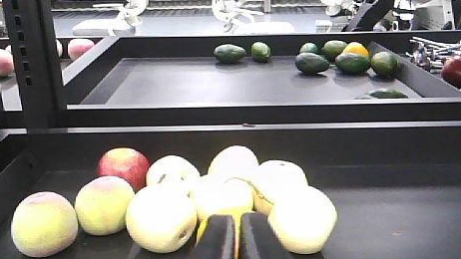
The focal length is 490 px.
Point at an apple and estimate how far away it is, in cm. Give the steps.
Pixel: (43, 221)
Edges: (38, 192), (49, 255)
Span in the image = √((49 - 38)² + (255 - 192)²) = 64 px
Actual span ≈ 7.9 cm
Distance from the camera = focal length · actual span / span in the image = 490 · 7.9 / 64 = 60.5 cm
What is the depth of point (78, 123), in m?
0.917
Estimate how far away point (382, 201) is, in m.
0.715
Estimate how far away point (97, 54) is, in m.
1.340
